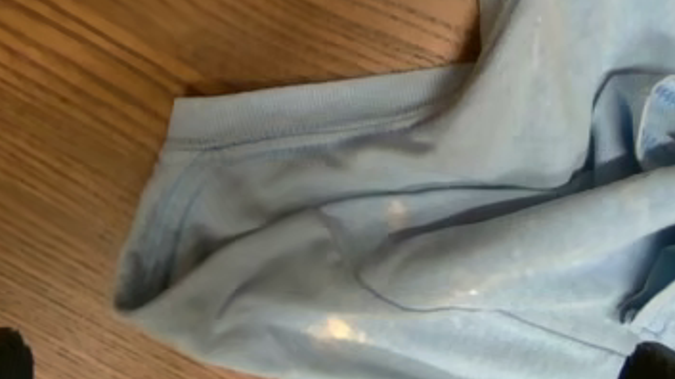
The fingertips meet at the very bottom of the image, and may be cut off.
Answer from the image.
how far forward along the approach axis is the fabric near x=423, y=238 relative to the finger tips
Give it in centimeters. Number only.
11.9

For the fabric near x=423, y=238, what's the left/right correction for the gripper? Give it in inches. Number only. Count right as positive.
1.4

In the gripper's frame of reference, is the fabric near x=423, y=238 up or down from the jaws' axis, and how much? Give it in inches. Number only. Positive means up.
-2.3

